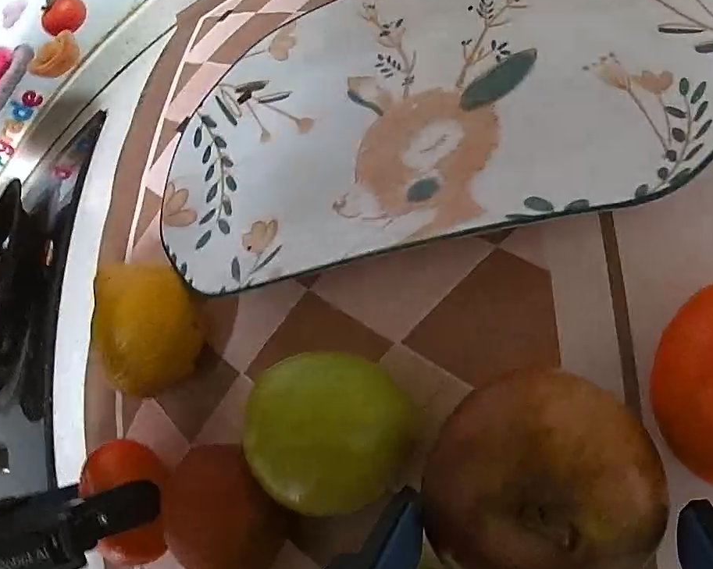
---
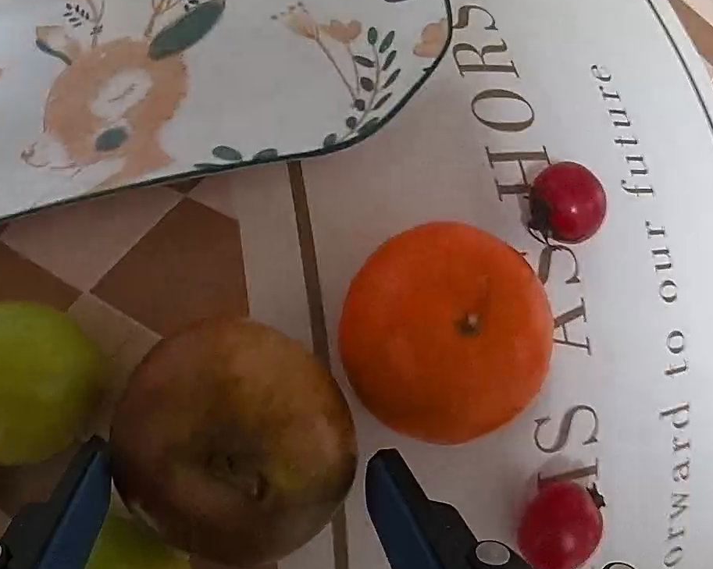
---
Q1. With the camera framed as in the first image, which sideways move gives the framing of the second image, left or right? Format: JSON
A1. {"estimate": "right"}

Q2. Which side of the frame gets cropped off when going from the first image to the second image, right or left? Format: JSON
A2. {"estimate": "left"}

